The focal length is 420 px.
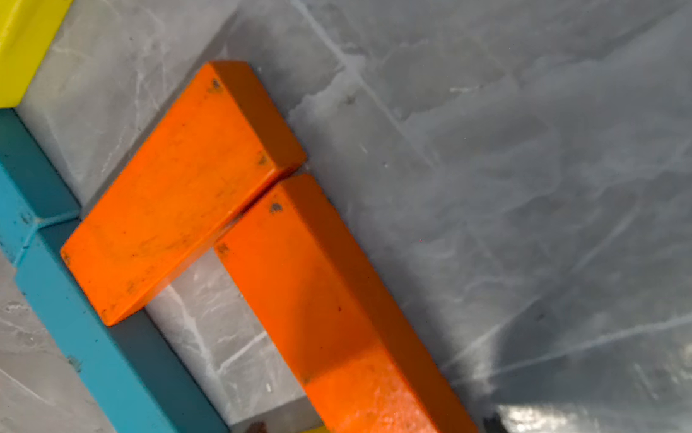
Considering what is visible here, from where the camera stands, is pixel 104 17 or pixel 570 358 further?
pixel 104 17

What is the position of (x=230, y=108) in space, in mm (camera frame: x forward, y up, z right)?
(99, 23, -26)

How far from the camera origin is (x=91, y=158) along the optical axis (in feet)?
0.488

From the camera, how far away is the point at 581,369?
0.302ft

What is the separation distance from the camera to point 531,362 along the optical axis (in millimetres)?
97

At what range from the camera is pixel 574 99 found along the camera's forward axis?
0.259ft

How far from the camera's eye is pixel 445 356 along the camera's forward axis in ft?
0.353

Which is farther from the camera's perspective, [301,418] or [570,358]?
[301,418]

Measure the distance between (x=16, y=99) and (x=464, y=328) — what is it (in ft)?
0.536

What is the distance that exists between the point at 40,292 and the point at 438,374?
5.46 inches

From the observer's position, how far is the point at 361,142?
103 mm

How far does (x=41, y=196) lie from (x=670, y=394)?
186 mm

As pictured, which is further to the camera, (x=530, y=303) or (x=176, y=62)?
(x=176, y=62)

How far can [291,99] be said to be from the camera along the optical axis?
108 millimetres

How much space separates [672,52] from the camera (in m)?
0.070

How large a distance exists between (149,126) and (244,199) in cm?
4.9

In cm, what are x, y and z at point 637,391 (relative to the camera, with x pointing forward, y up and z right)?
(8.8, -3.5, 6.3)
